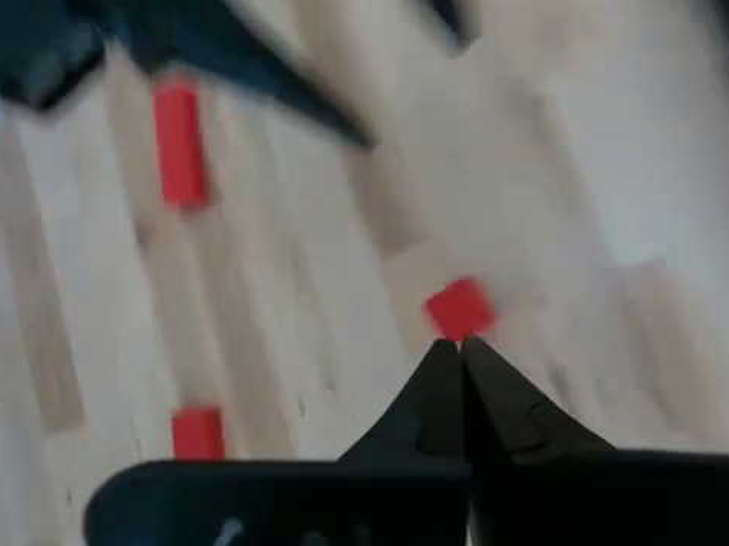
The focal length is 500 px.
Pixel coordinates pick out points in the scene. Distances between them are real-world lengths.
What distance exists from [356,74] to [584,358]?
23.0 cm

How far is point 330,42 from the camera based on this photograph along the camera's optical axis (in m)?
0.34

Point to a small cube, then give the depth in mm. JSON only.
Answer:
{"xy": [458, 308], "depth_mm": 295}

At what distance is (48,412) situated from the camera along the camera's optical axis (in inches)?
16.21

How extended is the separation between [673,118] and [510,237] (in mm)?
108

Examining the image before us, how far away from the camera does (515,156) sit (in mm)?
289

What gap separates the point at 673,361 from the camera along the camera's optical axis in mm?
250

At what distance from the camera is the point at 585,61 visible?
277 millimetres

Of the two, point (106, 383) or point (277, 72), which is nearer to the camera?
point (277, 72)

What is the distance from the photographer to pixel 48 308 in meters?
0.42

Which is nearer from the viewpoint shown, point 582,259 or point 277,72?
point 277,72

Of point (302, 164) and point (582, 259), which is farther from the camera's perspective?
point (302, 164)

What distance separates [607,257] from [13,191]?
0.47 meters

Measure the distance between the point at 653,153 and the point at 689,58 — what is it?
5.5cm

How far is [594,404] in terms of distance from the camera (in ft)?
0.86

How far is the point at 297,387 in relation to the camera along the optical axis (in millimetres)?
331

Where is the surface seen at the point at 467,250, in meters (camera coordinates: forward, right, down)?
(0.295, 0.063, -0.014)

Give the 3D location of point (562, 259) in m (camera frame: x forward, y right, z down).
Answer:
(0.275, 0.114, -0.008)
